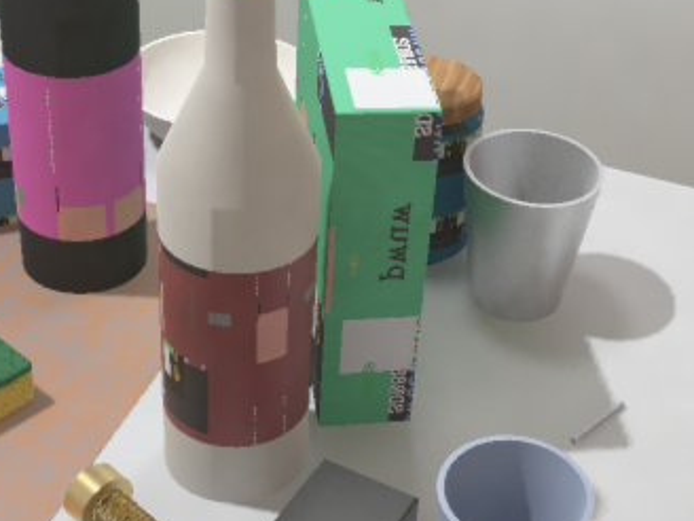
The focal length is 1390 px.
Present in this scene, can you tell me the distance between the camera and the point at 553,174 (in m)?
0.87

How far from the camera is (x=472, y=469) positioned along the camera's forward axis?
0.63m

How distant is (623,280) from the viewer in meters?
0.90

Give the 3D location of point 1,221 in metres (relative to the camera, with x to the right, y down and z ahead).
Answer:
(-0.219, -0.025, 0.911)

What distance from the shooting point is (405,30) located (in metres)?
0.73

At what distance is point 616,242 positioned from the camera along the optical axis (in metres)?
0.94

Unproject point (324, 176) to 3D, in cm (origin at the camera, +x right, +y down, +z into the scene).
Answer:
(-1.1, -4.2, 71.0)

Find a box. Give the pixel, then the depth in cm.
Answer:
[367, 187], 68.7 cm

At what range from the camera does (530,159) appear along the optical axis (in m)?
0.87

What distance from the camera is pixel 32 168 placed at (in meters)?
0.82

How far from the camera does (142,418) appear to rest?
782 mm
